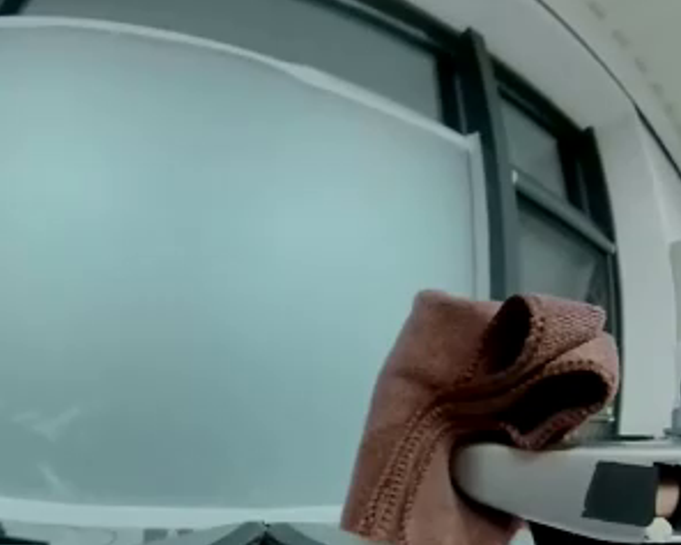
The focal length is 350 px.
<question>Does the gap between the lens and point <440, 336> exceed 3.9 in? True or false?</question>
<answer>true</answer>
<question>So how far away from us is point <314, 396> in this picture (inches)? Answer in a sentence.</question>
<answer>Along the camera's viewing axis, point <314, 396> is 30.7 in out.</answer>
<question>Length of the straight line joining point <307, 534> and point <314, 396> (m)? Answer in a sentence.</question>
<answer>A straight line from point <307, 534> to point <314, 396> would be 0.731 m long.</answer>
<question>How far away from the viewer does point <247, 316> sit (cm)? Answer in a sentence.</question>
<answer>In camera coordinates, point <247, 316> has a depth of 75.2 cm.</answer>
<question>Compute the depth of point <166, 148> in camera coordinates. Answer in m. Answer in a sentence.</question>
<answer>Seen from the camera, point <166, 148> lies at a depth of 0.764 m.</answer>
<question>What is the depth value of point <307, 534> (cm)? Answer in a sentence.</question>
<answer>Relative to the camera, point <307, 534> sits at a depth of 8.2 cm.</answer>
